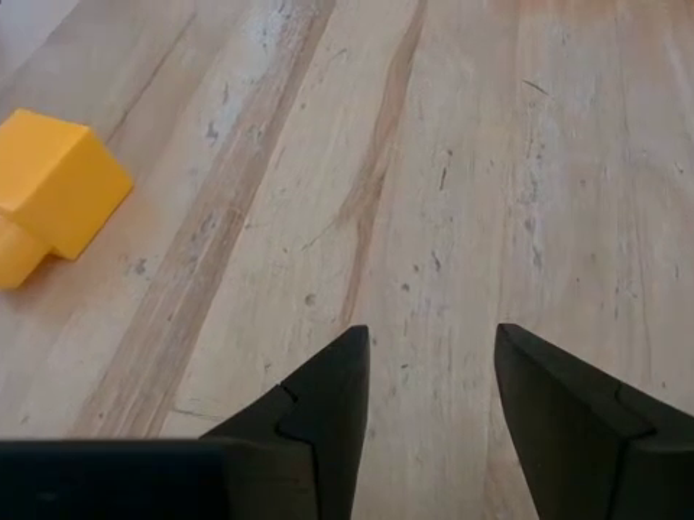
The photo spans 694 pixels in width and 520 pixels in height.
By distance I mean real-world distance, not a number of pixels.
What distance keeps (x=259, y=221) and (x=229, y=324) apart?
0.135ft

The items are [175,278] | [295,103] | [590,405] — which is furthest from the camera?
[295,103]

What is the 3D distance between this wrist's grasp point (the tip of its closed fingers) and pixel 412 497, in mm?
47

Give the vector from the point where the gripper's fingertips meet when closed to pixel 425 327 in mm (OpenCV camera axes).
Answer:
(6, 2, 41)

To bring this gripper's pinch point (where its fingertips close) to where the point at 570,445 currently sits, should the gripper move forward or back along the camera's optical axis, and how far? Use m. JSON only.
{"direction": "back", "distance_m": 0.040}

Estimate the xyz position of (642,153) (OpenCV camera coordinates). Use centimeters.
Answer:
(11.6, -4.2, 17.6)

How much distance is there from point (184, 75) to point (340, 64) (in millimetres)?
73

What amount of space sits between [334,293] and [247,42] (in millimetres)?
147

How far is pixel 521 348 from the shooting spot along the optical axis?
0.088m

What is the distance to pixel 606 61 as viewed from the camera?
0.205m

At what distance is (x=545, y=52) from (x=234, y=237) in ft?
0.537

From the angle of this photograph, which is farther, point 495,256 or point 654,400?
point 495,256

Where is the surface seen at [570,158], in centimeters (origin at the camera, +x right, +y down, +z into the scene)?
(8.8, -4.0, 17.8)

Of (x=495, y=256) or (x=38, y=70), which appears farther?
(x=38, y=70)

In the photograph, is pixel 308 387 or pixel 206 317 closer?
pixel 308 387

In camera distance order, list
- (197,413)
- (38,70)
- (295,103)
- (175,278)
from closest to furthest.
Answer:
(197,413)
(175,278)
(295,103)
(38,70)

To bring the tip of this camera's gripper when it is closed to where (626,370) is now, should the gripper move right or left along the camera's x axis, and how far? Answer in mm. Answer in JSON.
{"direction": "right", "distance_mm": 64}

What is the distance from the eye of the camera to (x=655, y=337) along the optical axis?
138 millimetres

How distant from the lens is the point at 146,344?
0.156m

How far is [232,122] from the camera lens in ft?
0.677

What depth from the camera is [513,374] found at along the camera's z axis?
9.0 centimetres

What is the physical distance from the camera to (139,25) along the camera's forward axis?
251 millimetres

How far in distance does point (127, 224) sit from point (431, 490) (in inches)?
5.56

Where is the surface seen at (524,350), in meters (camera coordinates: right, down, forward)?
(0.034, 0.017, 0.087)

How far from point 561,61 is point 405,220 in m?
0.114

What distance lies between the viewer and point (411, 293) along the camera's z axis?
15.5cm

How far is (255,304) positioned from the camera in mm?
159
